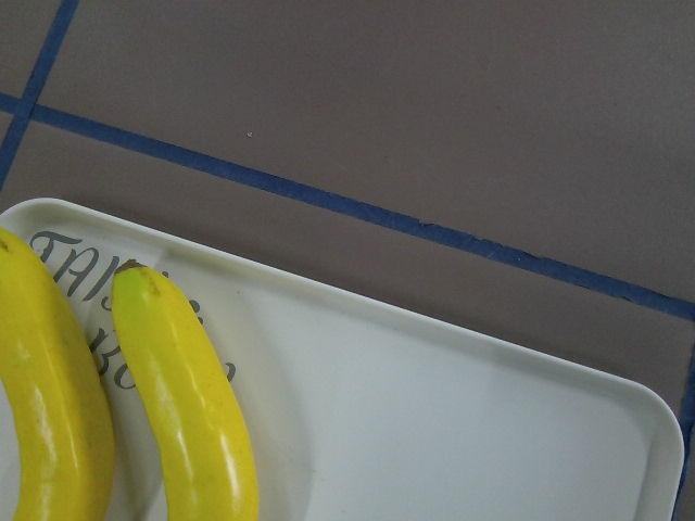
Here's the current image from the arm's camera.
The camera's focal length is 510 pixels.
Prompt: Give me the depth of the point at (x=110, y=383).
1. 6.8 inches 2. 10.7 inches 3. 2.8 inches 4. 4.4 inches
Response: 2

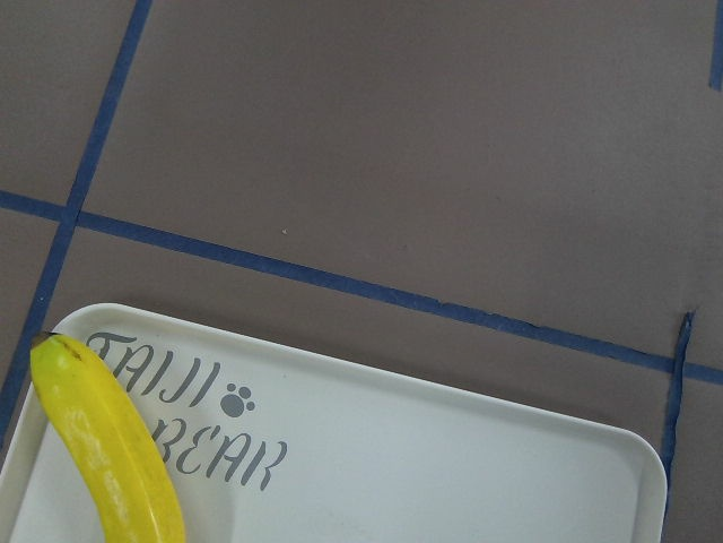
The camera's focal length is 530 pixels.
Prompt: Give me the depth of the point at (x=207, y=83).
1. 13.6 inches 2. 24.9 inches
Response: 1

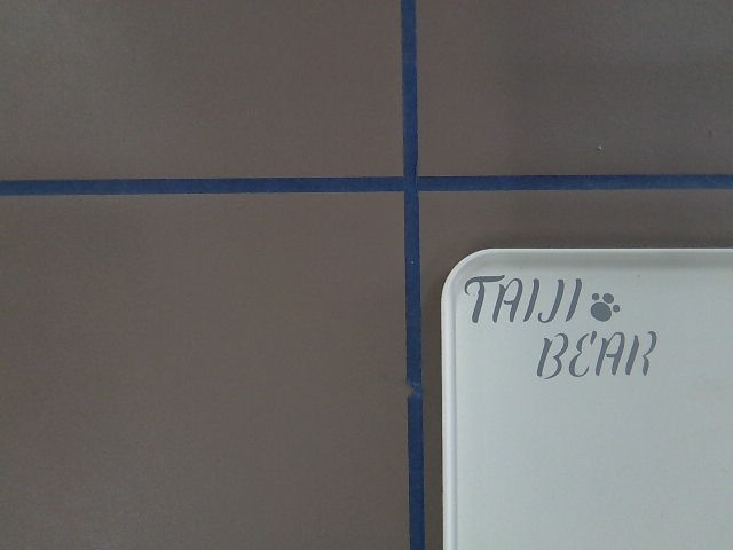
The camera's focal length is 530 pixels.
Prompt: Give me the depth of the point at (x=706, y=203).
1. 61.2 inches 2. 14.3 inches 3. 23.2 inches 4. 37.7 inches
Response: 2

